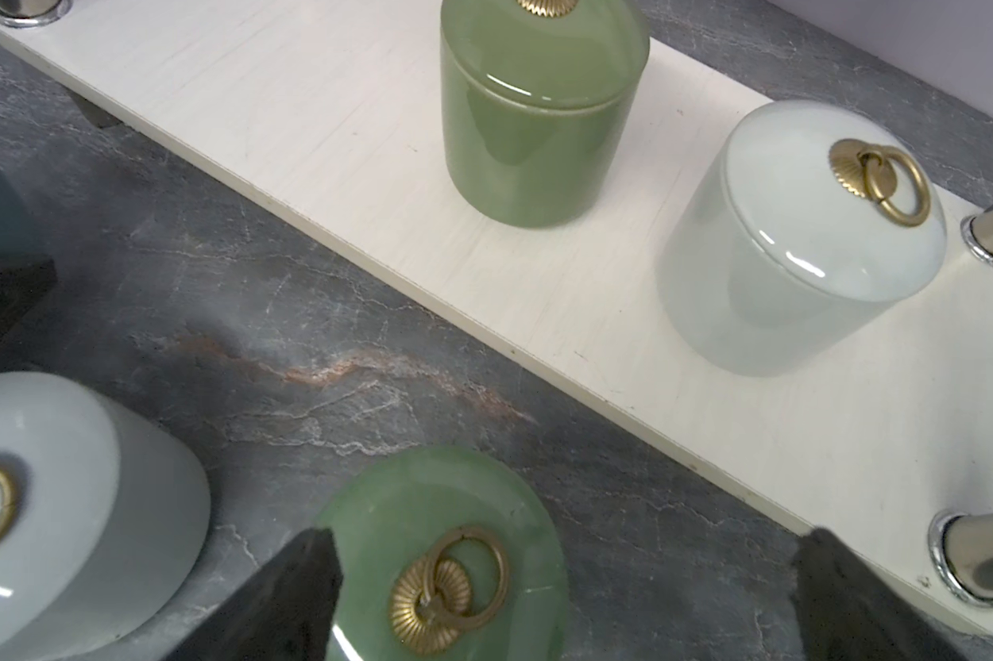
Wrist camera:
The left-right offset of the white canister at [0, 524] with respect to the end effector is 14.6 centimeters left.
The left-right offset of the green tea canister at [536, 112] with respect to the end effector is 0.9 centimeters left.
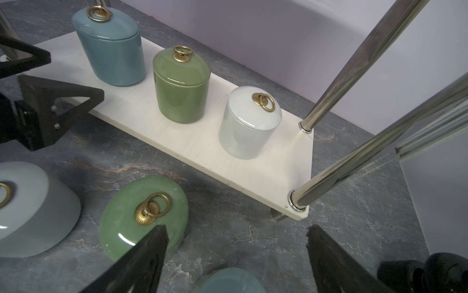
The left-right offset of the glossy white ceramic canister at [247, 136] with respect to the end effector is 1.4 centimeters right.
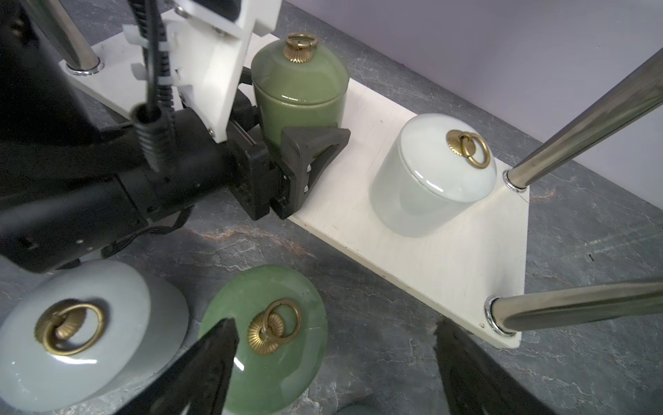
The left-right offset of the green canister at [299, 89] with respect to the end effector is 2.4 centimeters left.
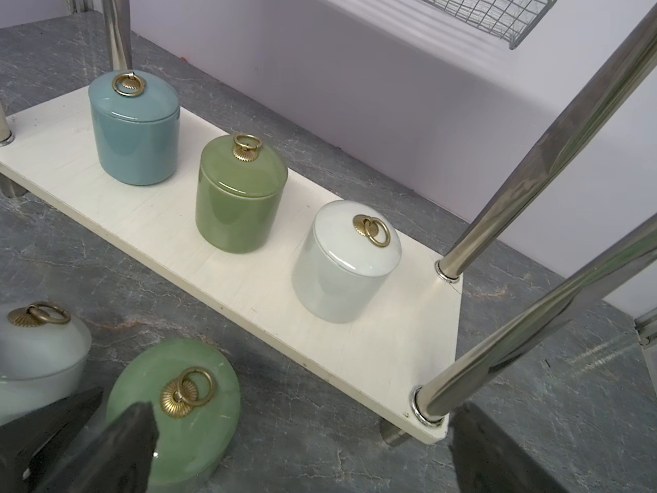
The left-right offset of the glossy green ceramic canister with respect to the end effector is 6.7 centimeters left.
